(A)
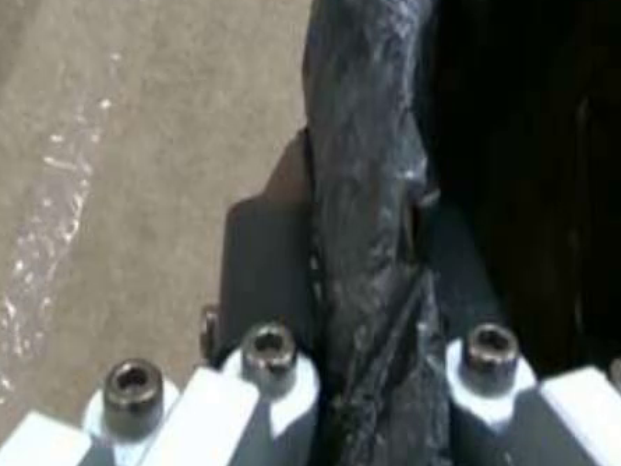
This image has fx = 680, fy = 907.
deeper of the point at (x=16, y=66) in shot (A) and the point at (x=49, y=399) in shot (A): The point at (x=16, y=66) in shot (A).
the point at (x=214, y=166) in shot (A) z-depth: 66.3 cm.
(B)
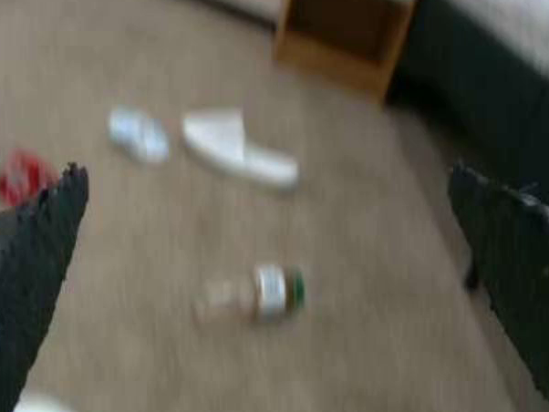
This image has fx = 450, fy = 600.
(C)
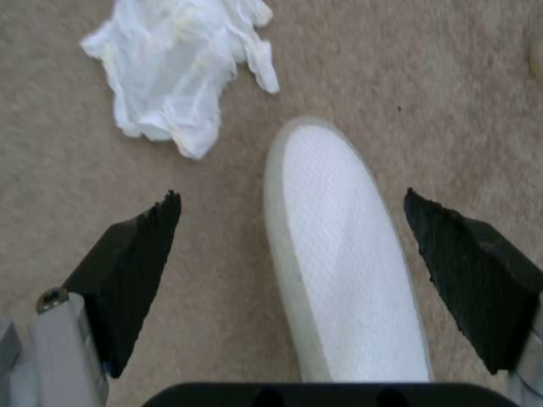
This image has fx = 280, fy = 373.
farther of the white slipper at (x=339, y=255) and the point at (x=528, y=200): The point at (x=528, y=200).
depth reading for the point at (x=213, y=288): 17.5 cm.
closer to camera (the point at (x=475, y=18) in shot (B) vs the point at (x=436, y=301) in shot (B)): The point at (x=436, y=301) in shot (B).
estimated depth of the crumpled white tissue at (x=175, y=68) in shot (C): 16.9 cm.
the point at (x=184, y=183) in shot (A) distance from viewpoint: 65.0 cm.
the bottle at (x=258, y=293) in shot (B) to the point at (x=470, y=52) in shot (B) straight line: 76.5 cm.
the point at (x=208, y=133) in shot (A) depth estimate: 68.0 cm.
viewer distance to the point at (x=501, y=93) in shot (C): 24.9 cm.
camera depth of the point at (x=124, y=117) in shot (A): 67.5 cm.
